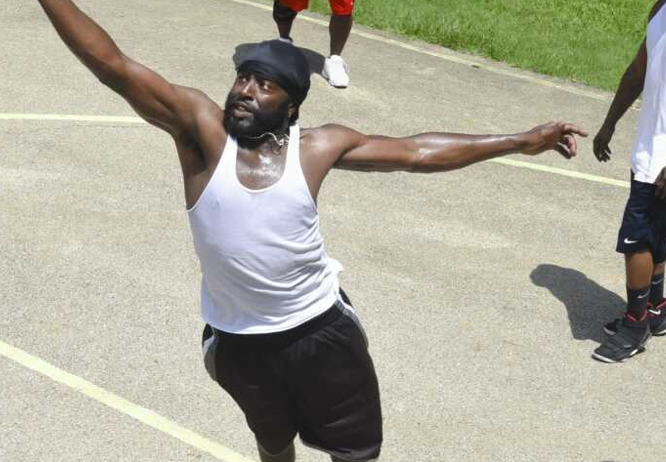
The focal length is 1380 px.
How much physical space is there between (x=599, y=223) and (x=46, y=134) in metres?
4.08

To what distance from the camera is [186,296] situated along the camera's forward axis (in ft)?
26.5

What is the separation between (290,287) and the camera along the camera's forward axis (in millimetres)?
4955

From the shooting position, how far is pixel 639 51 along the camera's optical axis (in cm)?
834

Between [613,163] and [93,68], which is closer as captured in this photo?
[93,68]

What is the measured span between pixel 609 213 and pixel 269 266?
5.60m

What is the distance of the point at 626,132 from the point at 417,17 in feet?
10.8

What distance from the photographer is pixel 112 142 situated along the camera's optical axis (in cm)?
1022

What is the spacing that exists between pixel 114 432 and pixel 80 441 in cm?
19

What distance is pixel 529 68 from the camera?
43.3 feet

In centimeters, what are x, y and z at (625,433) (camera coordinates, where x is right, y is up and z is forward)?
(150, -105, 717)

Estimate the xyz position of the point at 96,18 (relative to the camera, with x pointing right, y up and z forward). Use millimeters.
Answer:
(-2228, 2004, 13038)

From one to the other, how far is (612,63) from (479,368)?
6327mm

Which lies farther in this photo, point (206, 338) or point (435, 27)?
point (435, 27)

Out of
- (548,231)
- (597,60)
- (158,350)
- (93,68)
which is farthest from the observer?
(597,60)

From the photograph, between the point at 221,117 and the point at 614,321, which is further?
the point at 614,321

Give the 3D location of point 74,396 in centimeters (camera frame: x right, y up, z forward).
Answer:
(-131, -84, 689)

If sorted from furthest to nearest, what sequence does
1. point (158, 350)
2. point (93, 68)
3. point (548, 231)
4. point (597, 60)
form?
1. point (597, 60)
2. point (548, 231)
3. point (158, 350)
4. point (93, 68)

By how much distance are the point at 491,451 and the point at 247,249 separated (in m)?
2.49

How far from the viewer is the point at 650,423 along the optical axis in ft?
24.0

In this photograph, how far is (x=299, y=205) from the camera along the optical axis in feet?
15.9

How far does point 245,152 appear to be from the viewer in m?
4.86

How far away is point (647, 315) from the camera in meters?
8.05
